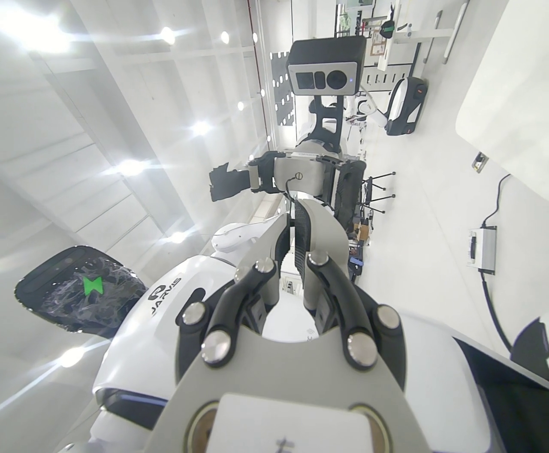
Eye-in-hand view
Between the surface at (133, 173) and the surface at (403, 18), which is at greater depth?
The surface at (133, 173)
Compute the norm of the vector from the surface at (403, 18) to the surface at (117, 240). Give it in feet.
21.8 feet
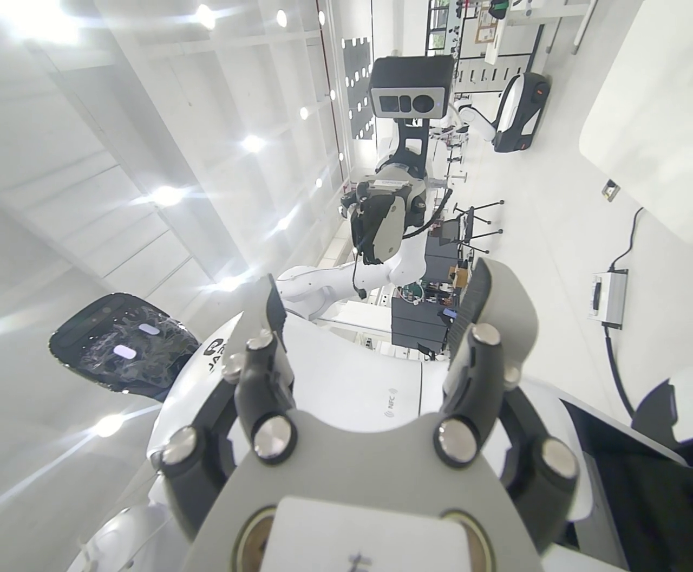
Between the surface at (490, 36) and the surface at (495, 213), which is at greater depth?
The surface at (495, 213)
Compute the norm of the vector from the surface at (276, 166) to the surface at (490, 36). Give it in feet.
15.5 feet
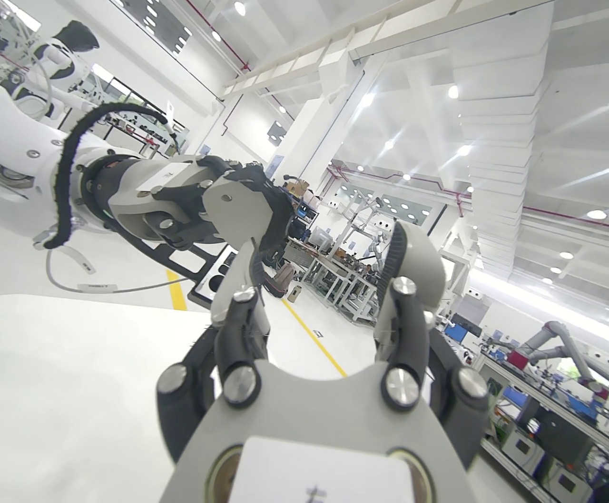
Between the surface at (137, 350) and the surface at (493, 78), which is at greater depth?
The surface at (493, 78)
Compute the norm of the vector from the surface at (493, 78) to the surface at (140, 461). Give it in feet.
18.7 feet
